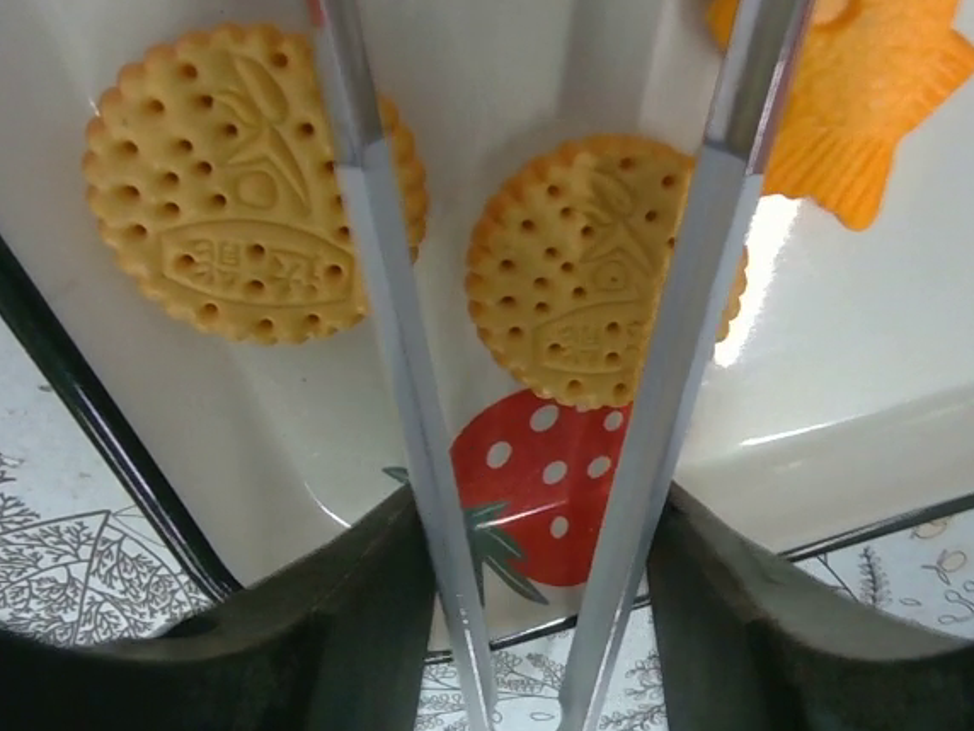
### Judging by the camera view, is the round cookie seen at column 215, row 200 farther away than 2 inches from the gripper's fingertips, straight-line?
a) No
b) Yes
b

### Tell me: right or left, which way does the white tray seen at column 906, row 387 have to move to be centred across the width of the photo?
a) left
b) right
a

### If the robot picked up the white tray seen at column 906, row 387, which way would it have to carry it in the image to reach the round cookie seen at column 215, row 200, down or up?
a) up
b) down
a

